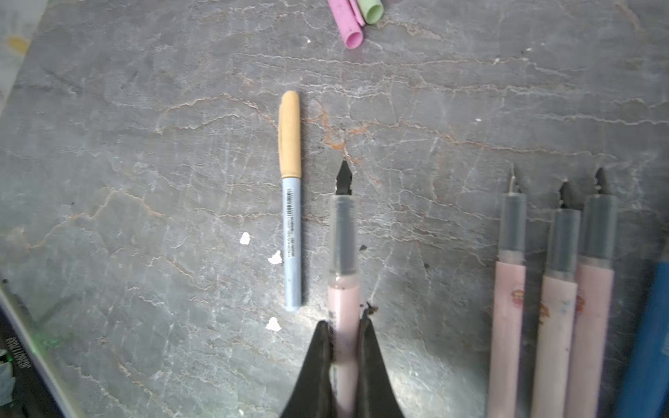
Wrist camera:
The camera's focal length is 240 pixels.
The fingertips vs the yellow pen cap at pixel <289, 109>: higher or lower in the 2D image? The fingertips are lower in the 2D image.
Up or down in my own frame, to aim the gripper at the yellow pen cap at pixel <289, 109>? Move up.
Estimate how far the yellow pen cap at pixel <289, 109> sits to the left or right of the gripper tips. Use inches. Should be 1.5 in left.
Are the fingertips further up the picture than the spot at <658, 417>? Yes.
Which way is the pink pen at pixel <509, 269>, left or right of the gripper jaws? Right, judging by the image.
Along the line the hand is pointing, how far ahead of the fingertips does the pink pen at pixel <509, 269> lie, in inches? Approx. 1.1 in.
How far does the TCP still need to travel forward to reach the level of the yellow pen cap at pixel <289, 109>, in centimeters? 11.3 cm in the pointing direction.
